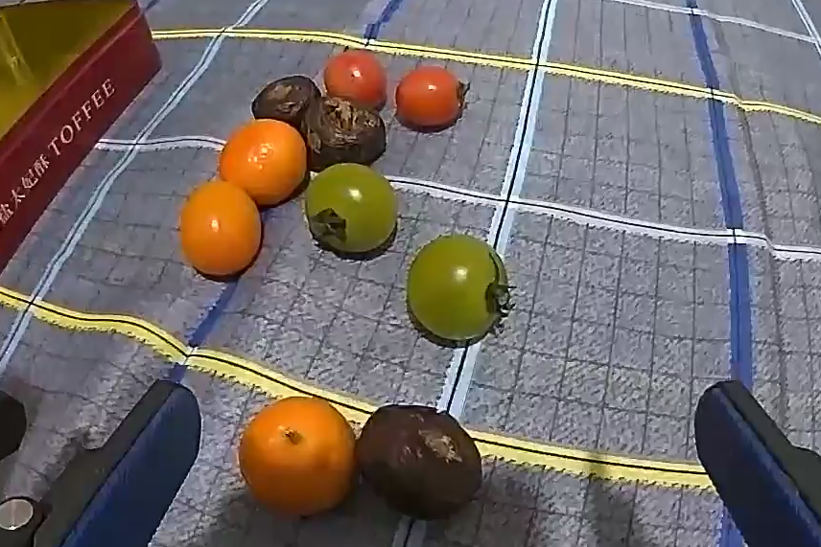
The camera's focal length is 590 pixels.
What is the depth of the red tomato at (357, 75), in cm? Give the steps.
True size ≈ 3.4 cm
Edge pixels: (326, 65), (387, 86)
Apparent size = √((387 - 326)² + (86 - 65)²) = 65 px
Depth = focal length · true size / apparent size = 590 · 3.4 / 65 = 30.9 cm
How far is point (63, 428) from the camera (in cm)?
17.6
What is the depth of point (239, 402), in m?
0.193
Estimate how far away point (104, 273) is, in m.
0.235
